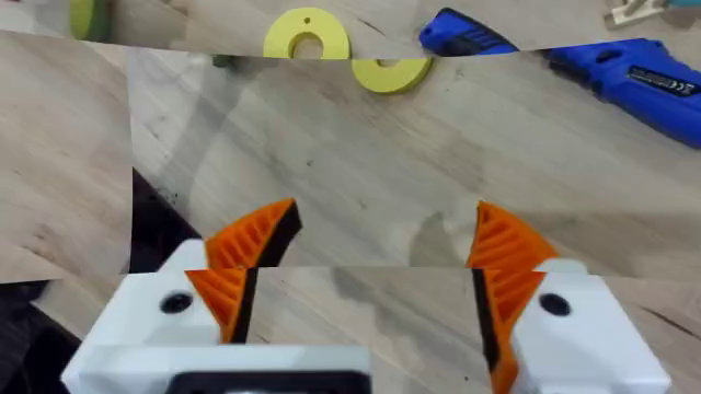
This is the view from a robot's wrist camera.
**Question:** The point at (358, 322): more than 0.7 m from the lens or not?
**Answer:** No.

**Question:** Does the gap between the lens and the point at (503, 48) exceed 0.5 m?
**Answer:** No.

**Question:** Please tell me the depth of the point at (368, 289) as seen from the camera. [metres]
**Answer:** 0.406 m.

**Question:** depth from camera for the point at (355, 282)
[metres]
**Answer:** 0.408 m.

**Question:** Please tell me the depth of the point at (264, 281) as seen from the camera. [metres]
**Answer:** 0.417 m.

